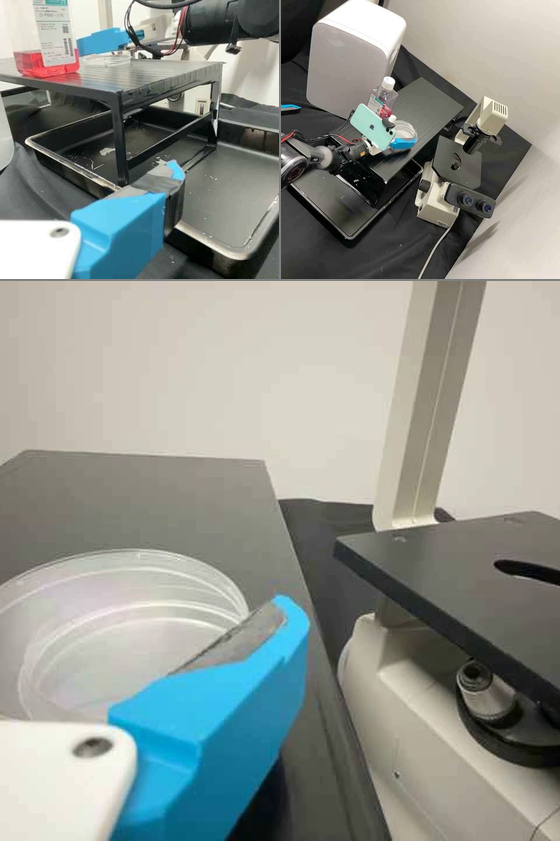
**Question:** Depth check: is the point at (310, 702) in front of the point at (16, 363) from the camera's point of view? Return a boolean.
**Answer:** True

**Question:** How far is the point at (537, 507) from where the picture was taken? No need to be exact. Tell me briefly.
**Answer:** Roughly 102 centimeters from the viewpoint.

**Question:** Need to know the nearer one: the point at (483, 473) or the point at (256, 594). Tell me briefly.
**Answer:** That would be the point at (256, 594).

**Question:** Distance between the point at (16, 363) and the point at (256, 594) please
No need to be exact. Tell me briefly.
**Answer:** Just about 83 centimeters.

